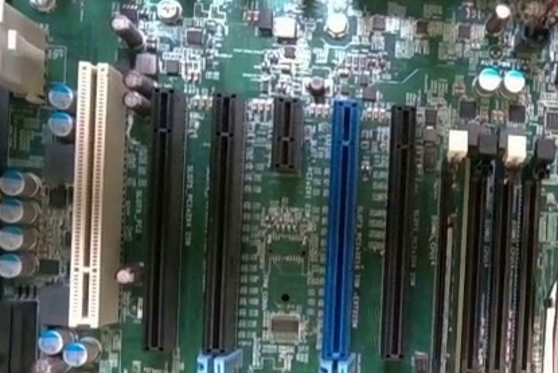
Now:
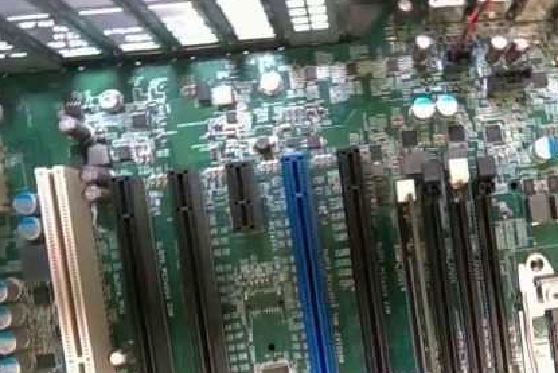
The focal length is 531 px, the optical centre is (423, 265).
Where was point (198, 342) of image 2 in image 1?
[211, 276]
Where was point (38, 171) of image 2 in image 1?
[82, 65]
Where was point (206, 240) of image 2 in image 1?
[239, 173]
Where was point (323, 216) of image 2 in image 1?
[365, 171]
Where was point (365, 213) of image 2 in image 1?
[410, 176]
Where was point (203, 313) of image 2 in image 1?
[223, 245]
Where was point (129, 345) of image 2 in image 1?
[139, 267]
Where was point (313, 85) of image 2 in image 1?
[380, 36]
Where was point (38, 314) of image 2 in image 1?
[50, 216]
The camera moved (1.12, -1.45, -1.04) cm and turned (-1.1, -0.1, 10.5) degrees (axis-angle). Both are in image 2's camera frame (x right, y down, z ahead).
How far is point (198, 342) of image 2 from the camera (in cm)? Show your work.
Same point in image 1: (211, 276)
Lens distortion: small
Without the rotation = (211, 276) rotated by (1.1, 0.1, -10.5) degrees = (217, 304)
Shift in y = 304 - 342 = -38 px
Pixels from centre = 304 - 265 = 39 px
Depth = (focal length × move down - pixels from centre × move ahead) / shift = (531 × (-1.45) - 39 × (-1.04)) / (-38) = (-769.95 - (-40.56)) / (-38) = -729.39 / (-38) = 19.2 cm
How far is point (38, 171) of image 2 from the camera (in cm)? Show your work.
Same point in image 1: (82, 65)
Lens distortion: too large to triangulate
Estimated depth ≈ 17.8 cm
